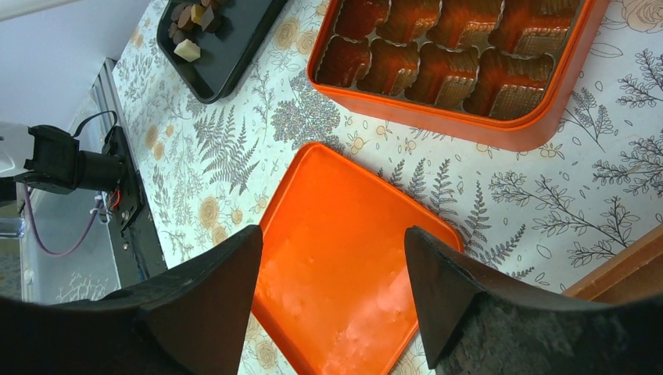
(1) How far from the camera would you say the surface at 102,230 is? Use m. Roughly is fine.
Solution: 0.60 m.
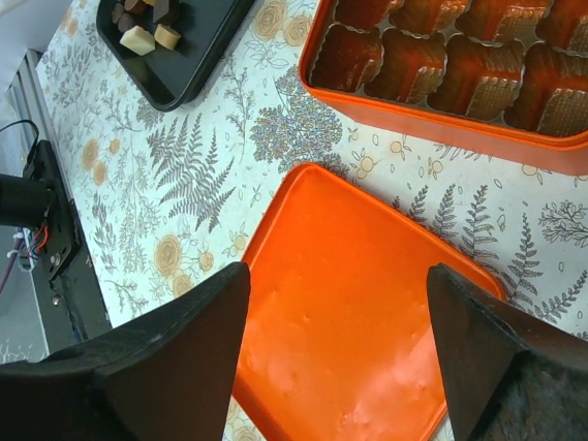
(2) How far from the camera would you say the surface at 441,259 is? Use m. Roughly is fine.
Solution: 0.26 m.
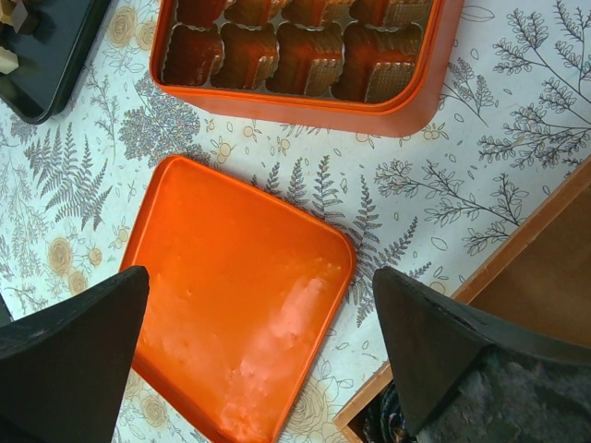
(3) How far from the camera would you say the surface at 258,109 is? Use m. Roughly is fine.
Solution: 0.26 m.
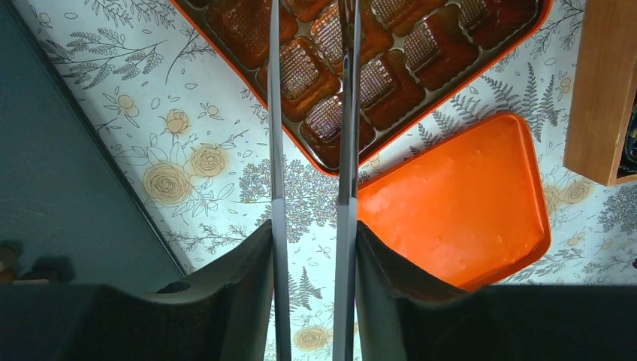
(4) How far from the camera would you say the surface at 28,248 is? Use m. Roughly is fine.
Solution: 0.28 m.
